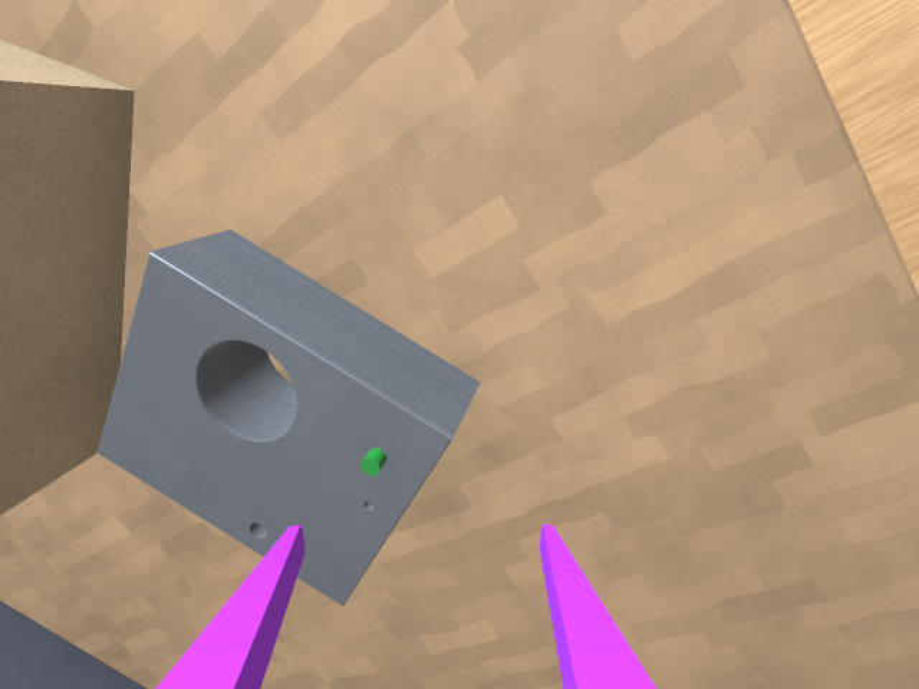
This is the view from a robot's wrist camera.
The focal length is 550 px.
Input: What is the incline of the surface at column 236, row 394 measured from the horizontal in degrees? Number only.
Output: 90
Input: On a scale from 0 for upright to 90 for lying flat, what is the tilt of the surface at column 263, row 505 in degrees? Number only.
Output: 90
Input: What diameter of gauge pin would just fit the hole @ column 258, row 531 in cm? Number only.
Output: 0.9
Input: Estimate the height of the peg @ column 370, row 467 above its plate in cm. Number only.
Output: 0.7
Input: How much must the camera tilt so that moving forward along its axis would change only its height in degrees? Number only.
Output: 26
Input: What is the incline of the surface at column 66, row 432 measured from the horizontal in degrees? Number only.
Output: 90
